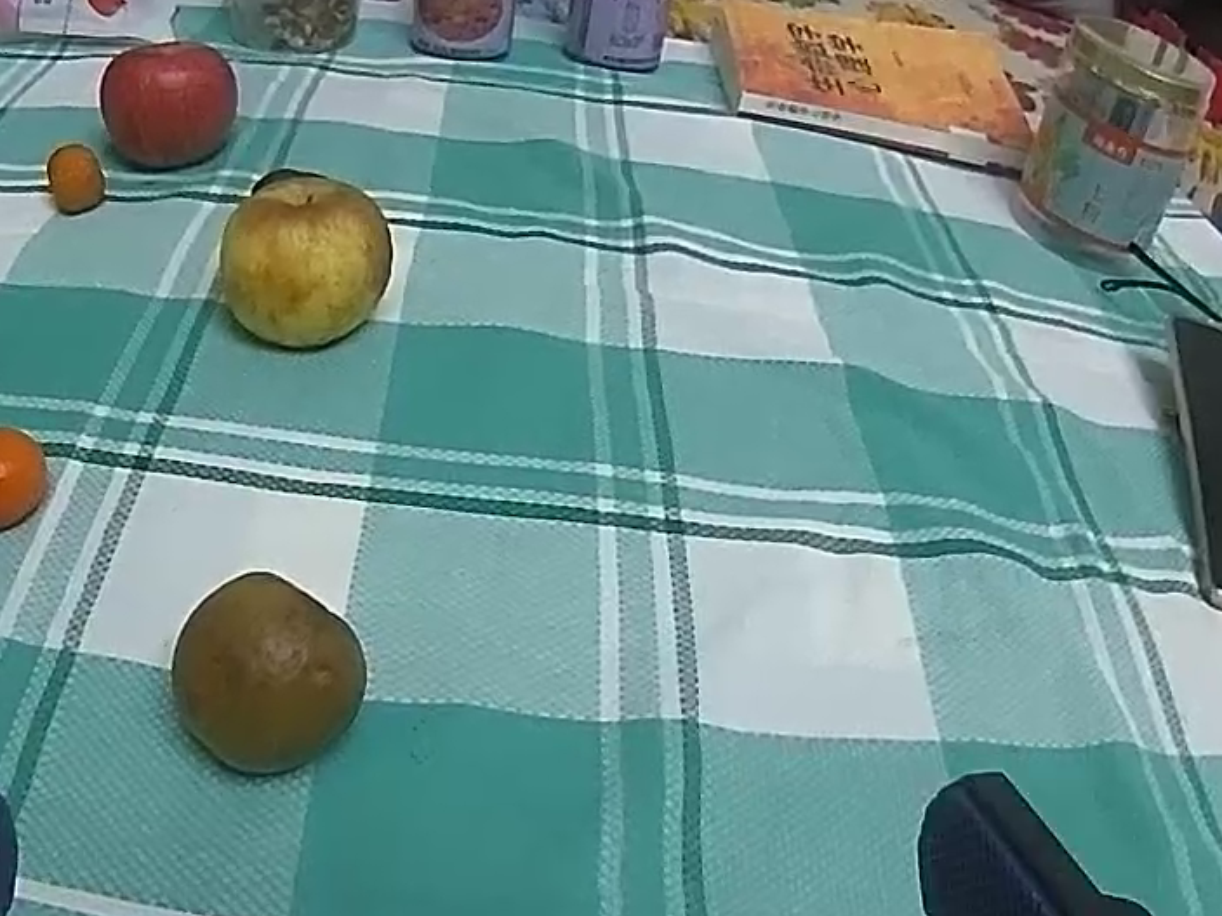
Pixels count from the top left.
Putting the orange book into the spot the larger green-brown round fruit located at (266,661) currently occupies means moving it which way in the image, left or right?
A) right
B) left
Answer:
B
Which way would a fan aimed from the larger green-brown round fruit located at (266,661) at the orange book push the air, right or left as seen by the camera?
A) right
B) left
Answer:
A
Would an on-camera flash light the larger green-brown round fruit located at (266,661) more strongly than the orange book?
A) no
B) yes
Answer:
B
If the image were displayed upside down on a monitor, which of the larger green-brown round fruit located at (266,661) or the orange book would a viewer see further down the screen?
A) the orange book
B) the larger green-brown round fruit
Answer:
A
